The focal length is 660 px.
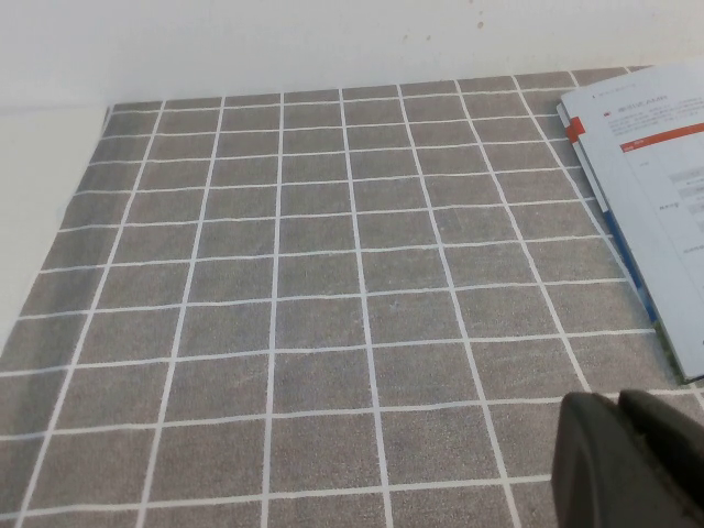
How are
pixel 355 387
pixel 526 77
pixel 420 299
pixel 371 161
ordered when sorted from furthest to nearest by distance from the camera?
1. pixel 526 77
2. pixel 371 161
3. pixel 420 299
4. pixel 355 387

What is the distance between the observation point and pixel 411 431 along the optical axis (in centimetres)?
29.7

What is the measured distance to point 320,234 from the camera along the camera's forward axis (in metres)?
0.420

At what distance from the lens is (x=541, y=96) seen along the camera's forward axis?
0.570 m

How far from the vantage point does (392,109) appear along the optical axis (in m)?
0.562

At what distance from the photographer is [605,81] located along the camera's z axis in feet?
1.749

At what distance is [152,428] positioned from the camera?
11.94 inches

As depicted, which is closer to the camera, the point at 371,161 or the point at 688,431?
the point at 688,431

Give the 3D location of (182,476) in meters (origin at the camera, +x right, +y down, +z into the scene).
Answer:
(-0.070, 0.086, 0.283)

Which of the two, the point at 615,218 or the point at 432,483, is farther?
the point at 615,218

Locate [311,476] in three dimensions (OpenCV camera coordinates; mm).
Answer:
(-15, 86, 281)

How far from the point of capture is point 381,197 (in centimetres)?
45.4

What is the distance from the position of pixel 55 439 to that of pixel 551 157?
375 millimetres

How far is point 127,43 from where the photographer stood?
1.793ft

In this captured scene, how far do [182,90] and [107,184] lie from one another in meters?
0.145

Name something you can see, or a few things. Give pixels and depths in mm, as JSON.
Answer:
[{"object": "white strip", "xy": [63, 210], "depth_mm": 448}]

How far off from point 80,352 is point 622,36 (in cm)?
51.9

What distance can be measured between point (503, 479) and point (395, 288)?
0.424 feet
